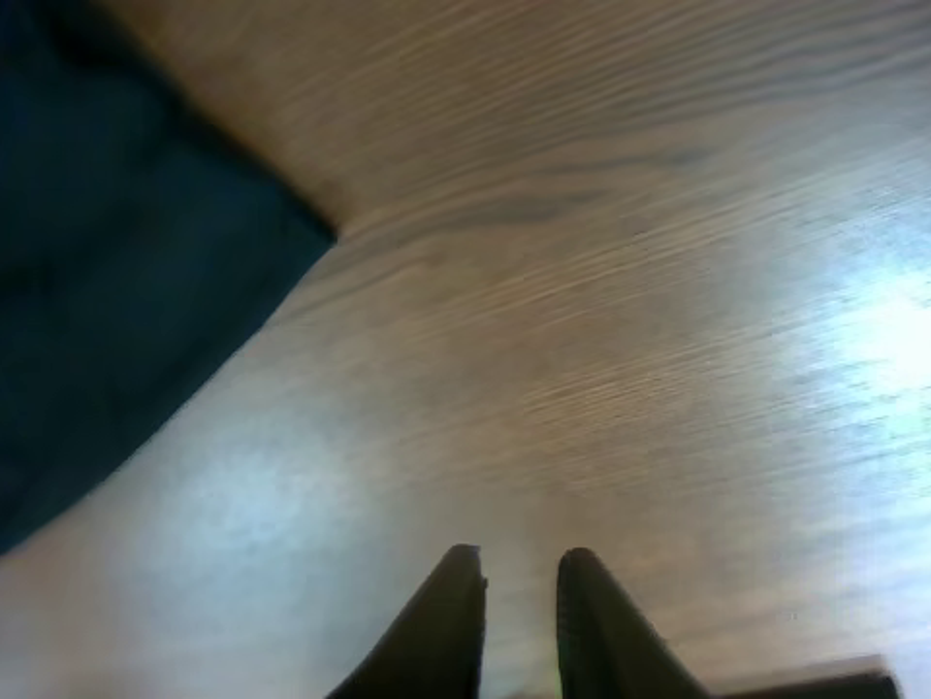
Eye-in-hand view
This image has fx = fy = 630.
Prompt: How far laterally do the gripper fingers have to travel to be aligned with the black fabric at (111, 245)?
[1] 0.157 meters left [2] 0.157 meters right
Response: 1

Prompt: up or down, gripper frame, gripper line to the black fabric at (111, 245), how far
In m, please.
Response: 0.007 meters up

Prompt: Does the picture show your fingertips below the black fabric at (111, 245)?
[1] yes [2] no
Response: 1

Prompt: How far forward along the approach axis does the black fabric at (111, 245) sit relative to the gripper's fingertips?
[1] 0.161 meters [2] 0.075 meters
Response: 1

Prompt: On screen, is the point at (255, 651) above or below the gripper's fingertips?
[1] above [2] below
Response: 2

